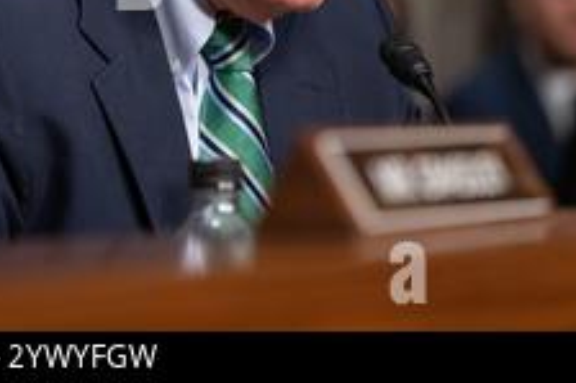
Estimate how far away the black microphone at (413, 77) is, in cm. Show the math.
Edge pixels: (391, 37), (442, 123)
Physical size across the view: about 5.9 cm
Apparent size = sqrt((442 - 391)^2 + (123 - 37)^2) = 100 px
Focal length: about 8830 px
Distance = focal length * physical size / apparent size = 8830 * 5.9 / 100 = 521.0 cm
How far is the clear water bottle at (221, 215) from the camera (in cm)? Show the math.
Edge pixels: (216, 158), (216, 268)
Physical size across the view: about 6.2 cm
Apparent size = 268 - 158 = 110 px
Distance = focal length * physical size / apparent size = 8830 * 6.2 / 110 = 497.7 cm
